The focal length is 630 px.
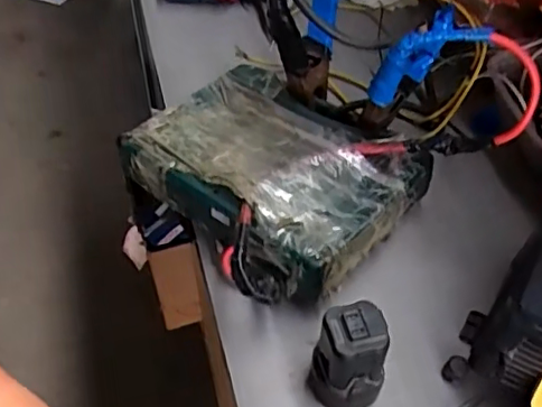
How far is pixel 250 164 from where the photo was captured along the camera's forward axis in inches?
20.98

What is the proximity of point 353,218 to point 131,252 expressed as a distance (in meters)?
0.826

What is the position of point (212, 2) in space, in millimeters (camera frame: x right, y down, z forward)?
(-75, -255, 794)

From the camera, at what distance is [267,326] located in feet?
1.668

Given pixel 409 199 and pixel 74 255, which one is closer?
pixel 409 199

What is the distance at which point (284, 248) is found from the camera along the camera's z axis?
0.477 m

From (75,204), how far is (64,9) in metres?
1.062

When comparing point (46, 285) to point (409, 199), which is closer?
point (409, 199)

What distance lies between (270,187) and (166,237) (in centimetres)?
62.1

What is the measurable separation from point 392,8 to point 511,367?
1.553ft

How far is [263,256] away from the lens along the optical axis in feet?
1.680

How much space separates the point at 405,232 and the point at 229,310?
0.538 ft

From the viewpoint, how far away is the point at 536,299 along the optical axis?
40.9 cm

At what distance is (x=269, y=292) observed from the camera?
46.6cm

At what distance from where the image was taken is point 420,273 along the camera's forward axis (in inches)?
20.51

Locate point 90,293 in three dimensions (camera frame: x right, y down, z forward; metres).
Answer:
(-0.575, 0.285, 2.022)

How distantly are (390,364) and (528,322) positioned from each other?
0.368ft

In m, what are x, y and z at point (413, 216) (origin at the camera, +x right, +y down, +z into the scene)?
(0.124, 0.012, 0.550)

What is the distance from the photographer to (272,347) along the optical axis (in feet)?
1.636

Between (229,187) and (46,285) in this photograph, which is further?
(46,285)

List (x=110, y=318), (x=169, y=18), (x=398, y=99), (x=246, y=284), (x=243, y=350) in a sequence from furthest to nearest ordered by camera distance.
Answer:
(x=110, y=318) > (x=169, y=18) > (x=398, y=99) > (x=243, y=350) > (x=246, y=284)

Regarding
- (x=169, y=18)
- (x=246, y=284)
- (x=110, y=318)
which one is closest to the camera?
(x=246, y=284)

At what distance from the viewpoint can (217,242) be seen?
532 millimetres
